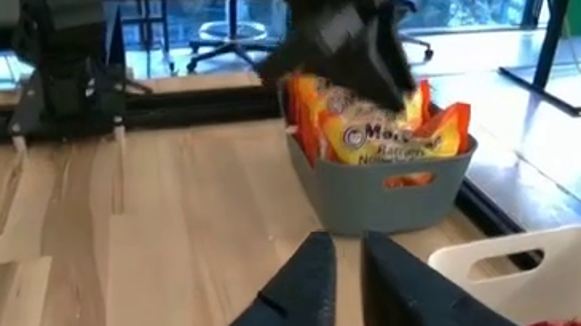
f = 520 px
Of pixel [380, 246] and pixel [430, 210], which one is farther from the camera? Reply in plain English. Depth comparison of pixel [430, 210] and pixel [380, 246]: the farther is pixel [430, 210].
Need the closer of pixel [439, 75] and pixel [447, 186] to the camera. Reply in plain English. Between pixel [439, 75] and pixel [447, 186], the one closer to the camera is pixel [447, 186].
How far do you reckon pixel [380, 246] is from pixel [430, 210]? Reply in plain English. The segment joining pixel [380, 246] and pixel [430, 210] has a length of 14.4 inches.
